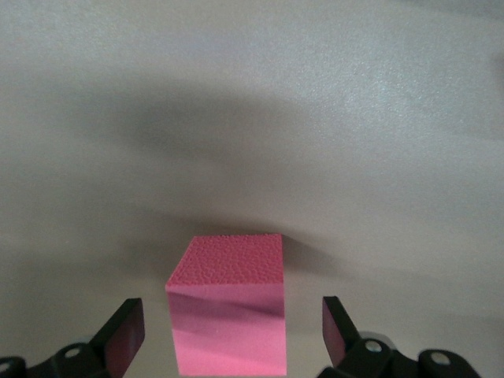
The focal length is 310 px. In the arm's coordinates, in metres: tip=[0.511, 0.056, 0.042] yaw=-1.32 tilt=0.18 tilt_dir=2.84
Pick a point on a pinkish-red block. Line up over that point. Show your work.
Pinkish-red block: pixel (224, 287)
Spot straight below the gripper: (233, 301)
Offset right in the picture ≈ -0.002 m
Offset up in the picture ≈ 0.016 m
Picture right, in the arm's axes = (cos(yaw), sin(yaw)) = (cos(-1.32), sin(-1.32)) = (0.248, -0.969)
Picture up, in the arm's axes = (-sin(yaw), cos(yaw)) = (0.969, 0.248)
Move = offset right · picture right + offset up · picture up = -0.002 · (0.248, -0.969) + 0.016 · (0.969, 0.248) = (0.015, 0.006) m
Goal = tip + move = (0.511, 0.056) + (0.015, 0.006) = (0.526, 0.062) m
Length of the move = √(0.015² + 0.006²) = 0.016 m
Lined up before moving (within 0.02 m)? 0.016 < 0.02, so yes
